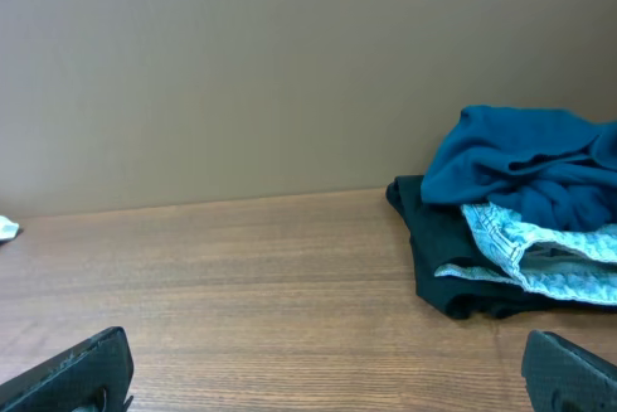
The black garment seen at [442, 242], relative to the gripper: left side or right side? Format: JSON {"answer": "right"}
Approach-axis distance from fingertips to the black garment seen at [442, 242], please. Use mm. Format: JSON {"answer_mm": 278}
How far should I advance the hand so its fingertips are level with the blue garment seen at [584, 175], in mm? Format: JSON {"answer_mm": 242}
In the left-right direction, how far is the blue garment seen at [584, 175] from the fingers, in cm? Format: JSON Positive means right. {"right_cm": 20.3}
